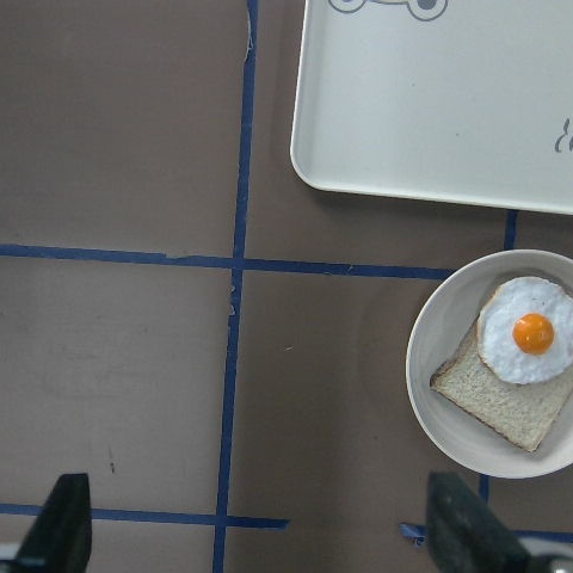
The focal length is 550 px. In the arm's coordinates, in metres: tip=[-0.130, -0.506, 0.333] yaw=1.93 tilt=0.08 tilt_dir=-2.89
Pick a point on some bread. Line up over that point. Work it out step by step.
Bread: pixel (519, 411)
Spot straight below the gripper: (225, 340)
Gap right in the picture ≈ 0.255 m
Gap up in the picture ≈ -0.065 m
Picture right, in the arm's axes = (cos(yaw), sin(yaw)) = (cos(1.93), sin(1.93)) = (-0.352, 0.936)
Picture up, in the arm's axes = (-sin(yaw), cos(yaw)) = (-0.936, -0.352)
Move = gap right * picture right + gap up * picture up = 0.255 * (-0.352, 0.936) + (-0.065) * (-0.936, -0.352) = (-0.029, 0.262) m
Target = tip + move = (-0.130, -0.506) + (-0.029, 0.262) = (-0.159, -0.244) m
Length of the move = sqrt((-0.029)^2 + 0.262^2) = 0.264 m
Lined up to begin with (within 0.02 m)? 0.264 >= 0.02, so no
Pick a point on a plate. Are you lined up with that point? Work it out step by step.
Plate: pixel (448, 315)
Spot straight below the gripper: (225, 340)
Gap right in the picture ≈ 0.198 m
Gap up in the picture ≈ 0.019 m
Picture right, in the arm's axes = (cos(yaw), sin(yaw)) = (cos(1.93), sin(1.93)) = (-0.352, 0.936)
Picture up, in the arm's axes = (-sin(yaw), cos(yaw)) = (-0.936, -0.352)
Move = gap right * picture right + gap up * picture up = 0.198 * (-0.352, 0.936) + 0.019 * (-0.936, -0.352) = (-0.087, 0.179) m
Target = tip + move = (-0.130, -0.506) + (-0.087, 0.179) = (-0.217, -0.327) m
Length of the move = sqrt((-0.087)^2 + 0.179^2) = 0.199 m
Lined up (within 0.02 m)? 0.199 >= 0.02, so no
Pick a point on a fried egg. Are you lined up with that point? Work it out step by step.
Fried egg: pixel (530, 331)
Spot straight below the gripper: (225, 340)
Gap right in the picture ≈ 0.256 m
Gap up in the picture ≈ 0.007 m
Picture right, in the arm's axes = (cos(yaw), sin(yaw)) = (cos(1.93), sin(1.93)) = (-0.352, 0.936)
Picture up, in the arm's axes = (-sin(yaw), cos(yaw)) = (-0.936, -0.352)
Move = gap right * picture right + gap up * picture up = 0.256 * (-0.352, 0.936) + 0.007 * (-0.936, -0.352) = (-0.097, 0.237) m
Target = tip + move = (-0.130, -0.506) + (-0.097, 0.237) = (-0.227, -0.269) m
Length of the move = sqrt((-0.097)^2 + 0.237^2) = 0.256 m
Lined up (within 0.02 m)? 0.256 >= 0.02, so no
